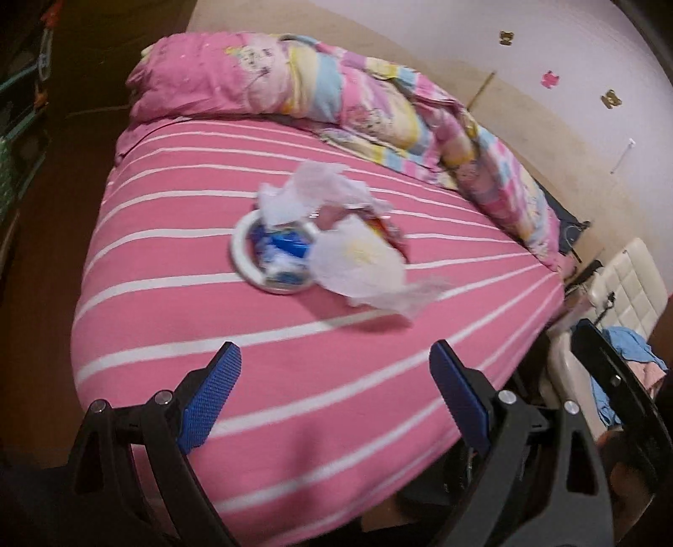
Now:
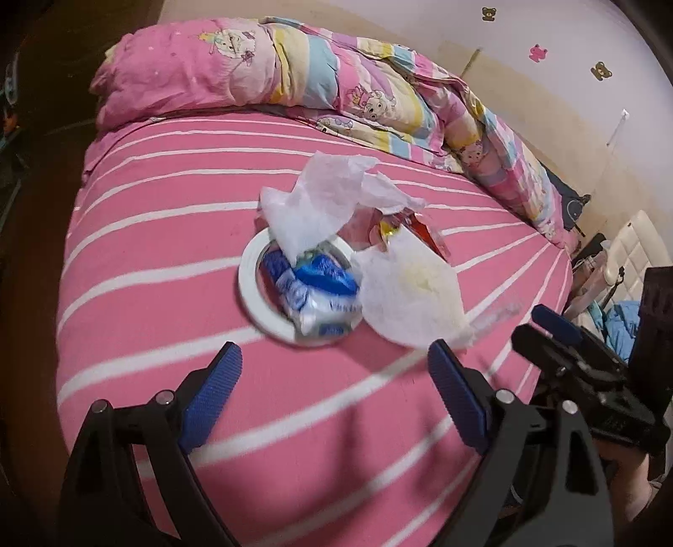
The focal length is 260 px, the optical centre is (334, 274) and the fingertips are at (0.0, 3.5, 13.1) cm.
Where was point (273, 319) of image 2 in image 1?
[250, 268]
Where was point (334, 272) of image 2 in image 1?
[299, 242]
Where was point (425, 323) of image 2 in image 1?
[361, 285]
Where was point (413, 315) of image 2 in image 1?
[352, 278]
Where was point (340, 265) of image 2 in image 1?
[306, 239]
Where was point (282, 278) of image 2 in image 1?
[260, 242]
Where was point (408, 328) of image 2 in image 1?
[346, 285]
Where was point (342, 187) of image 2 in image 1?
[316, 185]
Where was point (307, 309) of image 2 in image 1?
[273, 262]
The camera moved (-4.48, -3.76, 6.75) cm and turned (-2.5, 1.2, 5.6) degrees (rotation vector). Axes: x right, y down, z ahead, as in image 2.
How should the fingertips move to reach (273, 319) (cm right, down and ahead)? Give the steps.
Same point in image 1: (250, 268)
Lens distortion: small
Without the rotation = (250, 268) rotated by (2.5, -1.2, -5.6) degrees = (243, 265)
Shift in y = 265 - 319 = -54 px
Pixels from centre = 265 - 274 = -9 px
Depth = (focal length × move down - pixels from centre × move ahead) / shift = (260 × (-3.76) - (-9) × 6.75) / (-54) = (-977.6 - (-60.75)) / (-54) = -916.85 / (-54) = 17.0 cm
Right of the camera = (x - centre x) × depth / focal length = (273 - 334) × 17.0 / 260 = -4.0 cm
Down from the camera = (y - centre y) × depth / focal length = (319 - 274) × 17.0 / 260 = 2.9 cm
Offset = (right, down, depth) - fingertips = (-4.0, 2.9, 17.0) - (0.0, 3.5, 13.1) = (-4.0, -0.6, 3.9) cm
Between the fingers? no
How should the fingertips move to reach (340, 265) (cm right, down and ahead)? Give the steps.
Same point in image 1: (306, 239)
Lens distortion: small
Without the rotation = (306, 239) rotated by (2.5, -1.2, -5.6) degrees = (296, 230)
Shift in x = 296 - 340 = -44 px
Pixels from centre = 296 - 334 = -38 px
Depth = (focal length × move right - pixels from centre × move ahead) / shift = (260 × (-4.48) - (-38) × 6.75) / (-44) = (-1164.8 - (-256.5)) / (-44) = -908.3 / (-44) = 20.6 cm
Right of the camera = (x - centre x) × depth / focal length = (340 - 334) × 20.6 / 260 = 0.5 cm
Down from the camera = (y - centre y) × depth / focal length = (265 - 274) × 20.6 / 260 = -0.7 cm
Offset = (right, down, depth) - fingertips = (0.5, -0.7, 20.6) - (0.0, 3.5, 13.1) = (0.5, -4.2, 7.5) cm
Between the fingers? no
